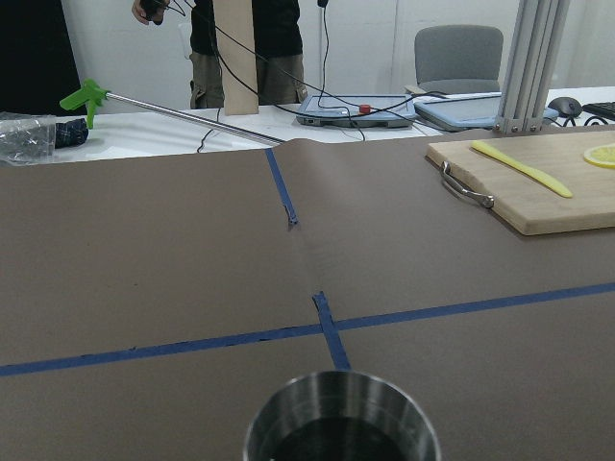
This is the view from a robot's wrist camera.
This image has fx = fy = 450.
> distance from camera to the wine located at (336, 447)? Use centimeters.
The wine located at (336, 447) sits about 13 centimeters away.
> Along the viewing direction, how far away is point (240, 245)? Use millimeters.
422 millimeters, roughly.
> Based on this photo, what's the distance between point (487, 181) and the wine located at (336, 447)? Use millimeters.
It comes to 432 millimeters.
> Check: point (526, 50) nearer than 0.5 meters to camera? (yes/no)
No
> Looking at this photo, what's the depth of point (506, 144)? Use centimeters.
Roughly 61 centimeters from the viewpoint.
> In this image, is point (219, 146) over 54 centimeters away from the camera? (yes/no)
Yes
